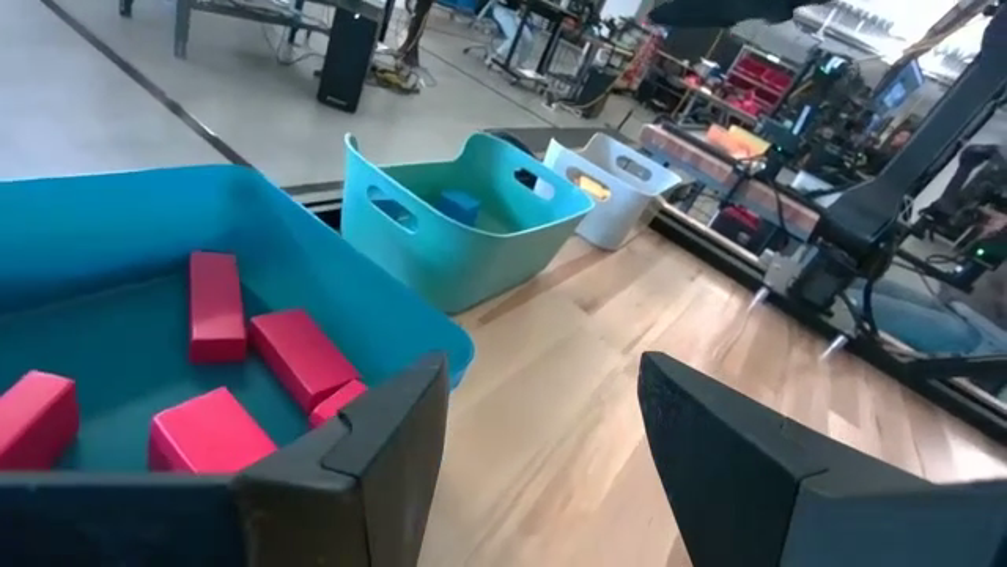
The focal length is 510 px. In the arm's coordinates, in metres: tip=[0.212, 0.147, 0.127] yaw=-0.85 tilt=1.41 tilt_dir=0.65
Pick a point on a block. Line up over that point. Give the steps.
Block: pixel (40, 415)
Going straight down, the gripper lands: below the picture
Offset right in the picture ≈ -0.137 m
Offset up in the picture ≈ 0.041 m
Picture right, in the arm's axes = (cos(yaw), sin(yaw)) = (cos(-0.85), sin(-0.85)) = (0.660, -0.751)
Picture up, in the arm's axes = (-sin(yaw), cos(yaw)) = (0.751, 0.660)
Move = offset right · picture right + offset up · picture up = -0.137 · (0.660, -0.751) + 0.041 · (0.751, 0.660) = (-0.060, 0.130) m
New position = tip + move = (0.212, 0.147) + (-0.060, 0.130) = (0.152, 0.277) m
Distance to move = √((-0.060)² + 0.130²) = 0.143 m
Lined up before moving (within 0.02 m)? 0.143 ≥ 0.02, so no
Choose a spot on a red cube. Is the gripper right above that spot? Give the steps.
Red cube: pixel (309, 364)
Going straight down, the gripper lands: below the picture
Offset right in the picture ≈ -0.069 m
Offset up in the picture ≈ 0.117 m
Picture right, in the arm's axes = (cos(yaw), sin(yaw)) = (cos(-0.85), sin(-0.85)) = (0.660, -0.751)
Picture up, in the arm's axes = (-sin(yaw), cos(yaw)) = (0.751, 0.660)
Move = offset right · picture right + offset up · picture up = -0.069 · (0.660, -0.751) + 0.117 · (0.751, 0.660) = (0.042, 0.129) m
New position = tip + move = (0.212, 0.147) + (0.042, 0.129) = (0.254, 0.276) m
Distance to move = √(0.042² + 0.129²) = 0.136 m
Lined up (within 0.02 m)? 0.136 ≥ 0.02, so no
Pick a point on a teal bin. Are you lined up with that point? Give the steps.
Teal bin: pixel (457, 260)
Going straight down, the gripper lands: below the picture
Offset right in the picture ≈ -0.011 m
Offset up in the picture ≈ 0.203 m
Picture right, in the arm's axes = (cos(yaw), sin(yaw)) = (cos(-0.85), sin(-0.85)) = (0.660, -0.751)
Picture up, in the arm's axes = (-sin(yaw), cos(yaw)) = (0.751, 0.660)
Move = offset right · picture right + offset up · picture up = -0.011 · (0.660, -0.751) + 0.203 · (0.751, 0.660) = (0.145, 0.142) m
New position = tip + move = (0.212, 0.147) + (0.145, 0.142) = (0.357, 0.289) m
Distance to move = √(0.145² + 0.142²) = 0.203 m
Lined up (within 0.02 m)? 0.203 ≥ 0.02, so no
